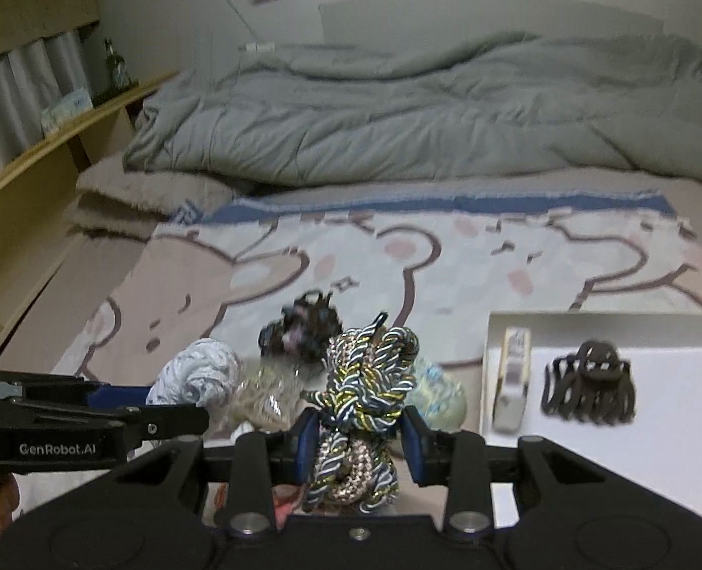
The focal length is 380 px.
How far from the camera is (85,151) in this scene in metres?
1.012

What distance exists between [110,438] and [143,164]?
2.507 feet

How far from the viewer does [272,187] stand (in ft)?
2.707

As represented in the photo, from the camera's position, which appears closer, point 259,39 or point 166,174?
point 166,174

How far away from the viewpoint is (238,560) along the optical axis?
43 millimetres

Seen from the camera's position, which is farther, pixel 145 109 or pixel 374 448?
pixel 145 109

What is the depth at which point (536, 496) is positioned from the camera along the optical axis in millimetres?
60

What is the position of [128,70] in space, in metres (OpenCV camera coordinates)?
(-0.885, -0.883, 1.127)

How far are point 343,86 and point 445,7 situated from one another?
1.547 ft

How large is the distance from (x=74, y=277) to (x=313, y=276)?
0.610m

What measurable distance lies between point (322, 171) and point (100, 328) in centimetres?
50.7

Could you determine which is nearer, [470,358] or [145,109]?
[470,358]

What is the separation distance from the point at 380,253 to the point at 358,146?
0.309 metres

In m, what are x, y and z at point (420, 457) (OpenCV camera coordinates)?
(0.019, 0.046, 0.092)

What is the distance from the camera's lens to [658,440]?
227 millimetres

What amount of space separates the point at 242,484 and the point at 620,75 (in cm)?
112.4

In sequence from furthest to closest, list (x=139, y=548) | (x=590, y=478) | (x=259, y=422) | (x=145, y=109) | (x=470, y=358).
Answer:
(x=145, y=109) > (x=470, y=358) > (x=259, y=422) > (x=590, y=478) > (x=139, y=548)

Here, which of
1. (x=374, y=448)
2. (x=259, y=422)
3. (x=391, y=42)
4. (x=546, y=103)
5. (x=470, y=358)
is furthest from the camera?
(x=391, y=42)

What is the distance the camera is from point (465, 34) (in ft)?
3.072

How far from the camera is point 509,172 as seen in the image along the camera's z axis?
66.5 centimetres

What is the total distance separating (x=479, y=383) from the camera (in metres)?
0.334

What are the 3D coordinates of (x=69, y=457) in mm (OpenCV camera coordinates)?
(-102, 58, 96)

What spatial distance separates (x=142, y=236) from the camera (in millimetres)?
747
